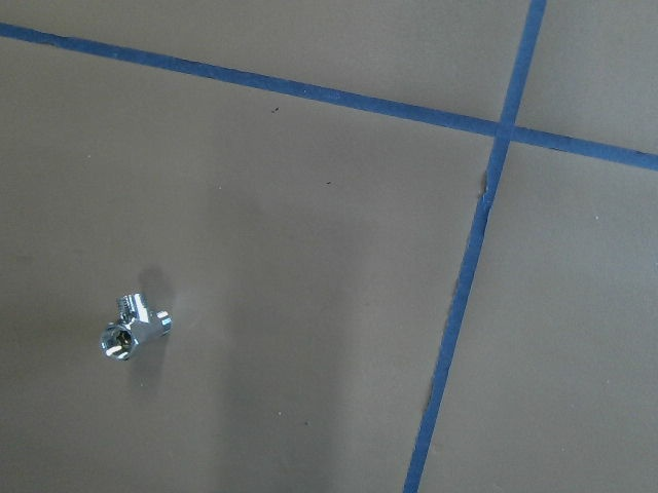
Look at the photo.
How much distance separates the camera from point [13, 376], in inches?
Looks like 15.0 inches.

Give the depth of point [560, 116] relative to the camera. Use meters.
Its depth is about 0.318 meters.

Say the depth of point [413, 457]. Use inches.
About 13.6 inches from the camera.

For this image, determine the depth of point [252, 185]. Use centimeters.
Maybe 34.7 centimeters.

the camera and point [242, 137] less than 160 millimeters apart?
No.

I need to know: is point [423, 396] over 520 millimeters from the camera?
No.

